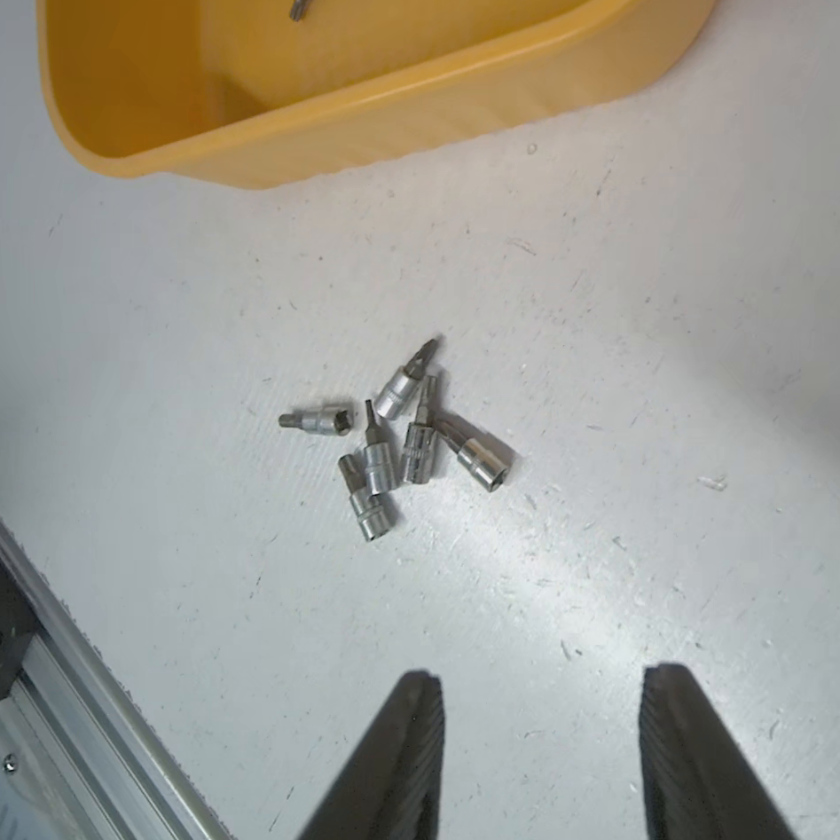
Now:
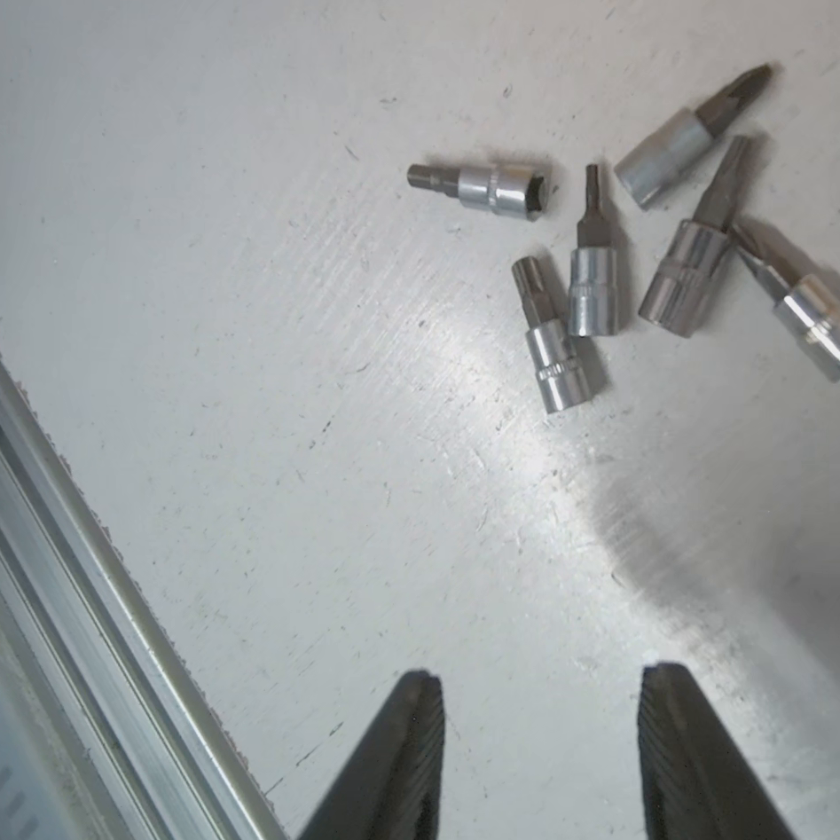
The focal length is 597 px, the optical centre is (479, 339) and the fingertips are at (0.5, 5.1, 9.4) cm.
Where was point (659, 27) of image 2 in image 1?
[388, 324]
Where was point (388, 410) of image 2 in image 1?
[291, 561]
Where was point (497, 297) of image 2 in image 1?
[337, 480]
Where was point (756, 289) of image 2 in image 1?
[450, 450]
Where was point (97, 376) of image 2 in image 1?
[114, 583]
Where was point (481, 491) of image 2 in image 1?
[348, 599]
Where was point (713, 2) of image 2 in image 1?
[409, 309]
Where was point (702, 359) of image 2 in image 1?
[439, 492]
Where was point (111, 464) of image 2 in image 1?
[127, 643]
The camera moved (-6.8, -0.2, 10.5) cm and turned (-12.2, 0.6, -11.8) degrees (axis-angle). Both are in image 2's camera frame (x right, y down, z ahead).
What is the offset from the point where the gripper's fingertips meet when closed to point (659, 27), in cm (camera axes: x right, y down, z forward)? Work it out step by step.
Same point in image 1: (388, 324)
Lens distortion: small
Corrected for the turn = (388, 324) rotated by (12.2, -0.6, 11.8) degrees = (397, 175)
Shift in x = 397 − 659 = -262 px
Pixels from centre = 397 − 479 = -82 px
Depth = (focal length × move right − pixels from centre × move ahead) ÷ shift = (597 × (-6.8) − (-82) × 10.5) ÷ (-262) = (-4059.6 − (-861)) ÷ (-262) = -3198.6 ÷ (-262) = 12.2 cm
Right of the camera ≈ 3.7 cm
Down from the camera ≈ -5.9 cm
Offset = (right, down, depth) − fingertips = (3.7, -5.9, 12.2) − (0.5, 5.1, 9.4) = (3.2, -11.0, 2.8) cm
Between the fingers? no
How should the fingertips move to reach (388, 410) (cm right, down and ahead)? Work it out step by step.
Same point in image 1: (291, 561)
Lens distortion: small
Corrected for the turn = (291, 561) rotated by (12.2, -0.6, 11.8) degrees = (266, 385)
Shift in x = 266 − 388 = -122 px
Pixels from centre = 266 − 479 = -213 px
Depth = (focal length × move right − pixels from centre × move ahead) ÷ shift = (597 × (-6.8) − (-213) × 10.5) ÷ (-122) = (-4059.6 − (-2236.5)) ÷ (-122) = -1823.1 ÷ (-122) = 14.9 cm
Right of the camera = (x − centre x) × depth ÷ focal length = (388 − 479) × 14.9 ÷ 597 = -2.3 cm
Down from the camera = (y − centre y) × depth ÷ focal length = (410 − 339) × 14.9 ÷ 597 = 1.8 cm
Offset = (right, down, depth) − fingertips = (-2.3, 1.8, 14.9) − (0.5, 5.1, 9.4) = (-2.8, -3.3, 5.5) cm
Between the fingers? no
